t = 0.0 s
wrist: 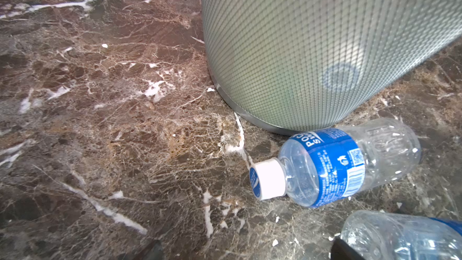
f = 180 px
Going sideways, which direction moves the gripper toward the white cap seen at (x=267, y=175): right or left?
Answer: right
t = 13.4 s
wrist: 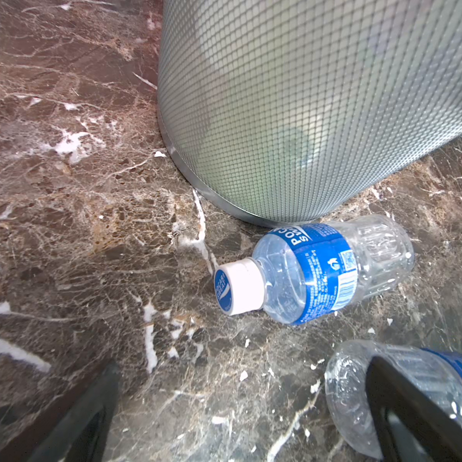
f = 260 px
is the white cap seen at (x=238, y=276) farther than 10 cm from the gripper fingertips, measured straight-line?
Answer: no
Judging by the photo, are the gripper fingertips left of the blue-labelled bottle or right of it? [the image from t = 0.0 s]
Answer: left
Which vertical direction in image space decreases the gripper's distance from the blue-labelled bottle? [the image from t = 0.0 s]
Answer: up
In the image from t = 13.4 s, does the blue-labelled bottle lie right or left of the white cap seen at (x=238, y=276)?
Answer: right
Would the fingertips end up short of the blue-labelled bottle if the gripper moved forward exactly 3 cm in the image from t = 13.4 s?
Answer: yes
